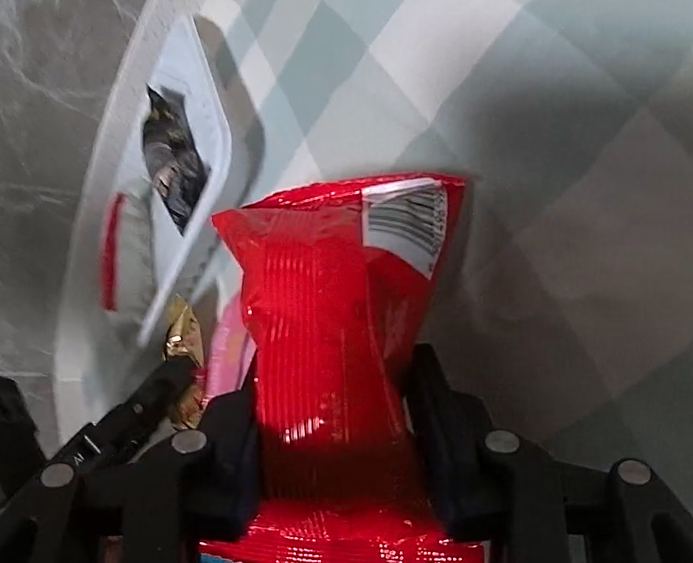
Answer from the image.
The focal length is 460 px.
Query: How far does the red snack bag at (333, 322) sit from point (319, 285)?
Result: 1.0 centimeters
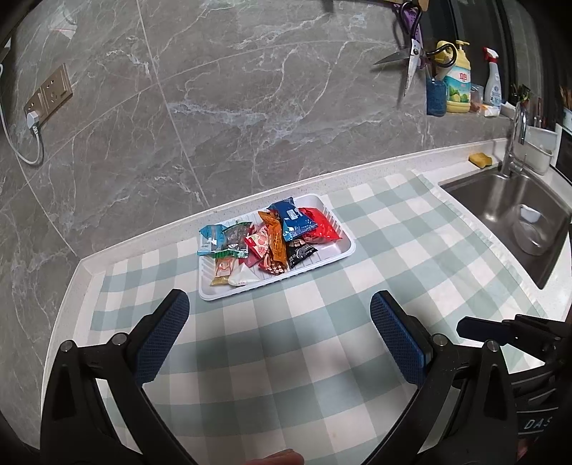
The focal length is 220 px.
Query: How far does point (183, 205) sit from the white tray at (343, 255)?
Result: 35.7 centimeters
